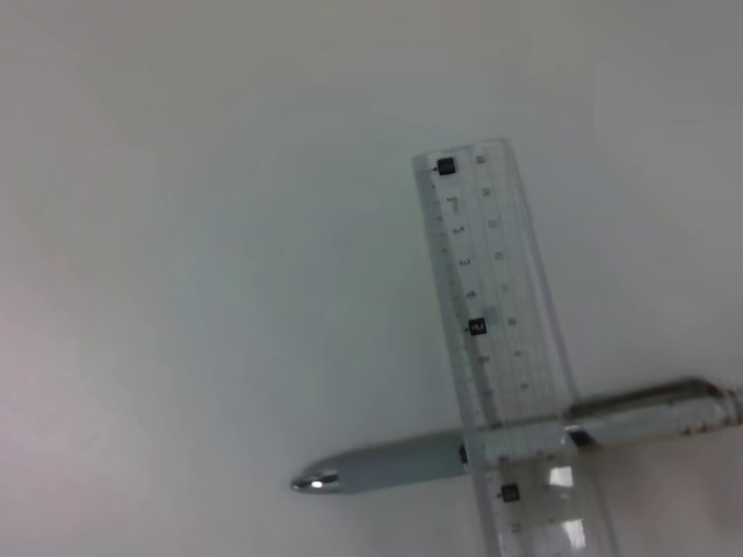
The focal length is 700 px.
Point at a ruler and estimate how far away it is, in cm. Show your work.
Pixel: (538, 504)
Edge pixels: (452, 369), (563, 344)
Span in pixels = sqrt((563 - 452)^2 + (369 - 344)^2) = 114 px
True span ≈ 3.6 cm
Depth = focal length * true span / span in pixels = 700 * 3.6 / 114 = 22.1 cm
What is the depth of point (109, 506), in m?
0.231
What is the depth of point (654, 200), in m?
0.216
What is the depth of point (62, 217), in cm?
22.4
